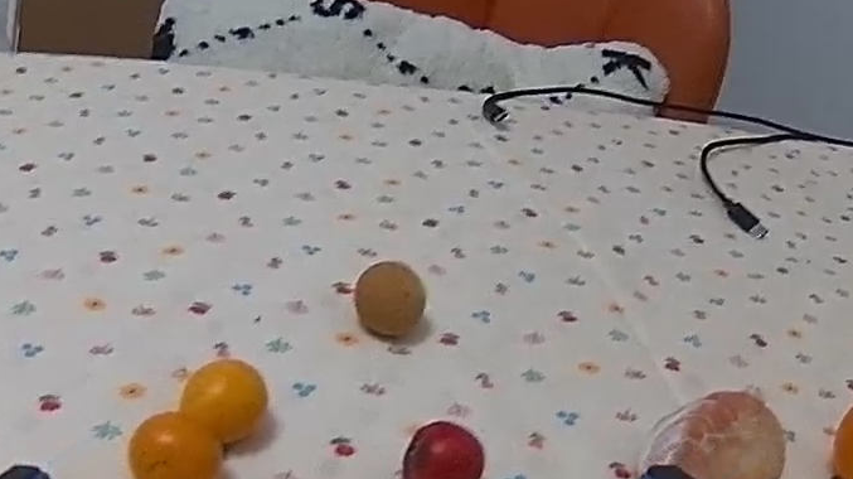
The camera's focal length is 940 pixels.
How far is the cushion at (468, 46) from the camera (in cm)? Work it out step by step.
Actual span ≈ 47.3 cm
Edges: (161, 13), (665, 68)
Span in the image = √((665 - 161)² + (68 - 13)²) = 507 px
Distance from the camera = focal length × actual span / span in the image = 940 × 47.3 / 507 = 87.7 cm
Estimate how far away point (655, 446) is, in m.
0.274
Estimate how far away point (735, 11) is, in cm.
173.6
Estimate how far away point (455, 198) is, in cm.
43.9
